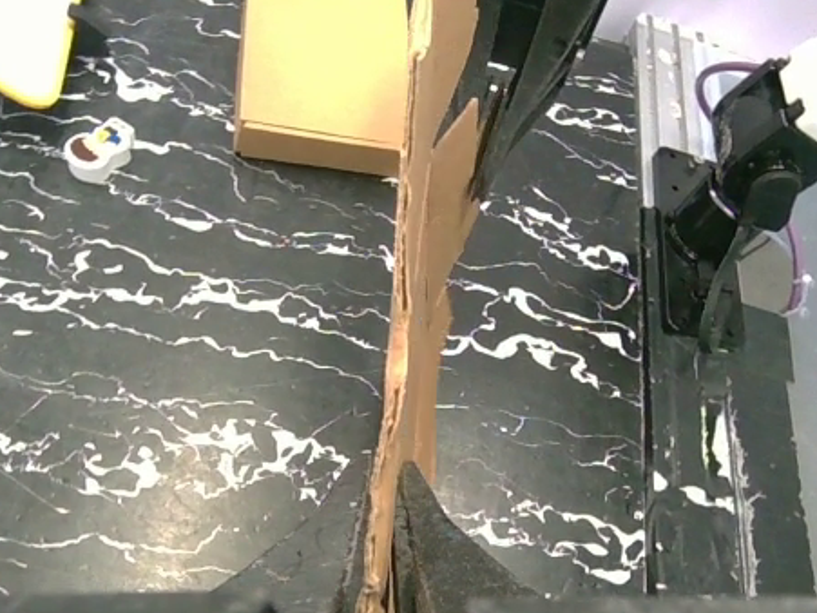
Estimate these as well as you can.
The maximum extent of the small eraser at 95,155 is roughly 2 in.
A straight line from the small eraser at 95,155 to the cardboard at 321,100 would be 7 in long.
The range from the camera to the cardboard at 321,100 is 21 in.
